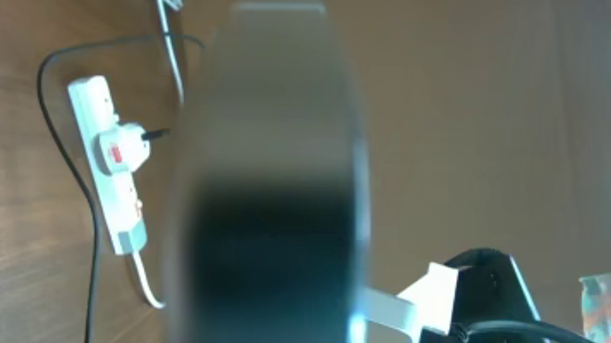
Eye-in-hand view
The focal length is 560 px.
| pixel x=416, y=103 vs pixel x=43, y=19 depth delta (centimeters) | 43.5 |
| pixel x=48, y=98-pixel x=205, y=18 closer to camera | pixel x=48, y=98 |
| pixel x=503, y=177 z distance from camera (centimeters) | 100.4 |
